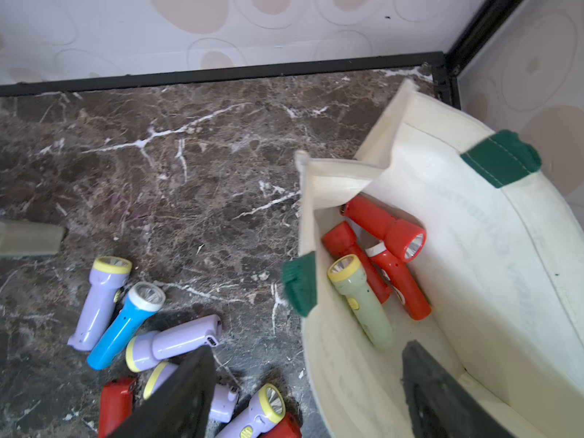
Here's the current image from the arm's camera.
Would you say the red flashlight at (x=402, y=236) sits to the left of the gripper? Return a boolean.
False
Which way across the photo must the blue flashlight at (x=145, y=298) be dragged so that it reaches the red flashlight at (x=402, y=236)? Answer right or left.
Right.
